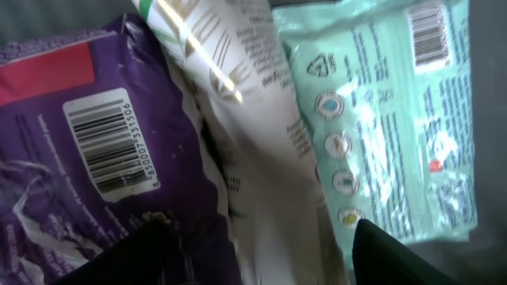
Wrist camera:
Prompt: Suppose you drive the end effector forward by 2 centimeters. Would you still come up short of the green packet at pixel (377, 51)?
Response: yes

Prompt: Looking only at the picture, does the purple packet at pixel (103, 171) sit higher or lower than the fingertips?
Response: higher

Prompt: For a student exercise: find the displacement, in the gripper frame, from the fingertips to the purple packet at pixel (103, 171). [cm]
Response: left by 4.7; up by 2.9; back by 0.3

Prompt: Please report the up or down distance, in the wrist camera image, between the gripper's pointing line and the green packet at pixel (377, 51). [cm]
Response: up by 5.9

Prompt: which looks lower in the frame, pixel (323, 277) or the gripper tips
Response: pixel (323, 277)

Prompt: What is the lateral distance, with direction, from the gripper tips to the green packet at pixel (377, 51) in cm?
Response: right by 5.5

